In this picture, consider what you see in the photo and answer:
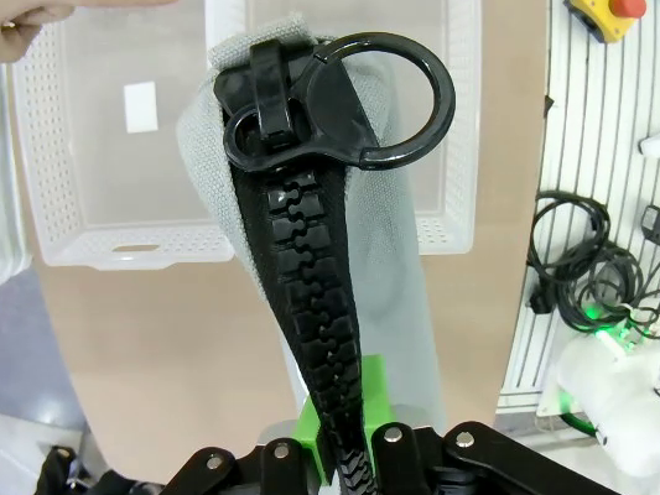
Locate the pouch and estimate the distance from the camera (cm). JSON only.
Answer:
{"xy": [312, 328], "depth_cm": 11.1}

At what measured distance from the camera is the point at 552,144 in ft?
1.785

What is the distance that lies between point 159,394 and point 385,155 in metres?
0.552

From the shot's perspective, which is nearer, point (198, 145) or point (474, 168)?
point (198, 145)

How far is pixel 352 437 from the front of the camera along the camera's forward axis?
124 millimetres

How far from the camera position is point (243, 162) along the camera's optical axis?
106 mm

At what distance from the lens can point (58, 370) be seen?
1646 mm

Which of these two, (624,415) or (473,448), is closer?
(473,448)

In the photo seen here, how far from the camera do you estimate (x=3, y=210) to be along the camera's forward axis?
18.59 inches

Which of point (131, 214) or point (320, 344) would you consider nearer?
point (320, 344)

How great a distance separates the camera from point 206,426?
568 millimetres

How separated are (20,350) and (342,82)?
2111 mm

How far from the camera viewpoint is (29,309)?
154.3 centimetres

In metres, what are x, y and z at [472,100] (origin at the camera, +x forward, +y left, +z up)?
(0.344, -0.116, 0.121)

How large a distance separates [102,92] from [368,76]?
1.314 feet

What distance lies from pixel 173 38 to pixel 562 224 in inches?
21.70

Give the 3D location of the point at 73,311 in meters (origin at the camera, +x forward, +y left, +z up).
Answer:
(0.509, 0.329, -0.079)

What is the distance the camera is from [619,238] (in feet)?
1.932
